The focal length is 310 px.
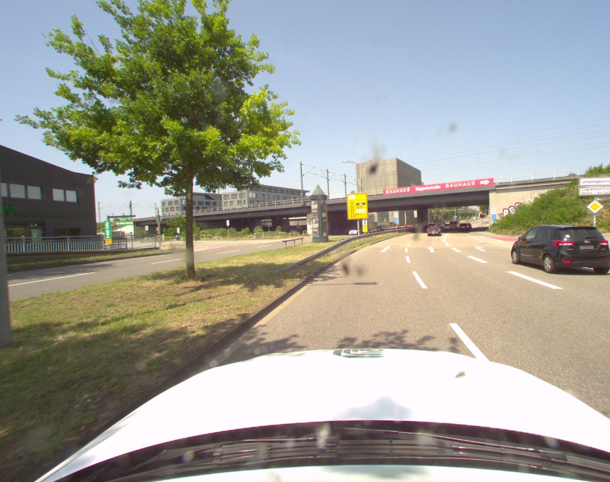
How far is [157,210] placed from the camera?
76.5ft

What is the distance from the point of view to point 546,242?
9.26m

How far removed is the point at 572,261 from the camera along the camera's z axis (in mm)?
7926

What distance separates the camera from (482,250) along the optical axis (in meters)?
18.0

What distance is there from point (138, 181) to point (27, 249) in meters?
13.7

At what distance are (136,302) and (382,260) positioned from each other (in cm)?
1006

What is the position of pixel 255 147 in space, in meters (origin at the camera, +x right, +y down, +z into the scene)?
(-1.12, -2.23, 7.80)

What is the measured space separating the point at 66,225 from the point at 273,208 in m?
43.2

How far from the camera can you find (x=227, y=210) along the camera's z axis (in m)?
83.0

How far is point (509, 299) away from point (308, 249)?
15.8 meters

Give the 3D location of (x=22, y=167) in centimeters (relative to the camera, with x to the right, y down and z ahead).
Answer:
(-2108, -559, 2751)

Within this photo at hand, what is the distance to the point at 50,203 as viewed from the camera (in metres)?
29.9

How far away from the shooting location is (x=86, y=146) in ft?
27.8

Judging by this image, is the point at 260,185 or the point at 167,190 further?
the point at 260,185

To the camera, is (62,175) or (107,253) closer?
(107,253)

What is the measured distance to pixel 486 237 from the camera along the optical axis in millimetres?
32894

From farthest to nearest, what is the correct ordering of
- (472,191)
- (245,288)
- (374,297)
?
(472,191), (245,288), (374,297)

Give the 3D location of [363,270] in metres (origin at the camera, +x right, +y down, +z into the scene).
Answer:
(2.19, 1.05, 11.17)

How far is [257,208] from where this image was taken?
246ft

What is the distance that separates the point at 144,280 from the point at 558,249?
12.2 meters

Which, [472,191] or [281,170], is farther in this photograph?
[472,191]

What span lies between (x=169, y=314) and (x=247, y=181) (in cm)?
629

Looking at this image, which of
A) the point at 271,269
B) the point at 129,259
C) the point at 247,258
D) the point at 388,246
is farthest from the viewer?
the point at 388,246
